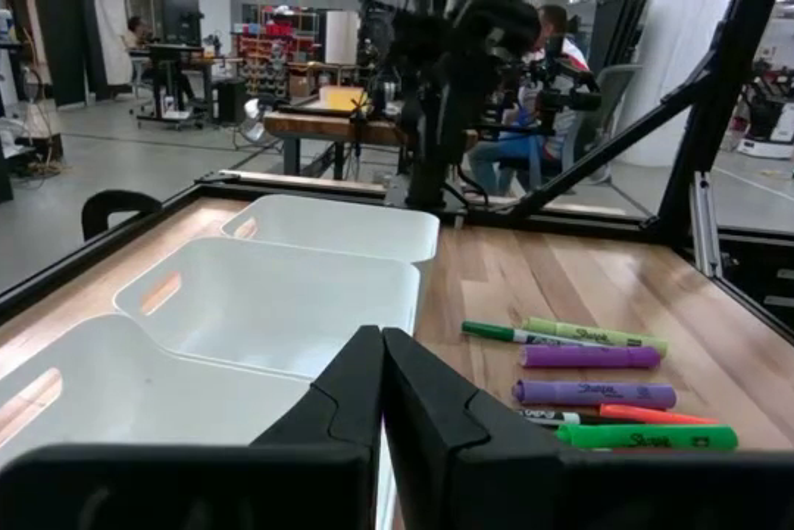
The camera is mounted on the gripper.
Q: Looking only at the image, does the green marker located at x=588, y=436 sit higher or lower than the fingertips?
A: The green marker located at x=588, y=436 is lower in the image.
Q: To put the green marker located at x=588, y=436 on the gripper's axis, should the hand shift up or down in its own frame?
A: It's down.
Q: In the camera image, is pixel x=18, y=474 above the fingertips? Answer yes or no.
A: No.
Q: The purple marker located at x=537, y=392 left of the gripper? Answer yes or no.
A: no
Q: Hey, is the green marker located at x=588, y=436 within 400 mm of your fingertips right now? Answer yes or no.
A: yes
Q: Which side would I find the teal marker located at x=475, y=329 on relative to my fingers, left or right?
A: From what I can see, right.
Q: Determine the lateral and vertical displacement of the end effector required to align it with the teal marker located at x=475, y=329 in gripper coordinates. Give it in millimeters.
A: Shift 109 mm right and 147 mm down.
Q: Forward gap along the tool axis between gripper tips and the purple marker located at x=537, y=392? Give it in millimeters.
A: 205 mm ahead.
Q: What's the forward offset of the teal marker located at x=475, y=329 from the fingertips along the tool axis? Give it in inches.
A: About 11.7 in along the axis.
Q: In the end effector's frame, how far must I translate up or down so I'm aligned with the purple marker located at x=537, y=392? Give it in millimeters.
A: Shift 151 mm down.
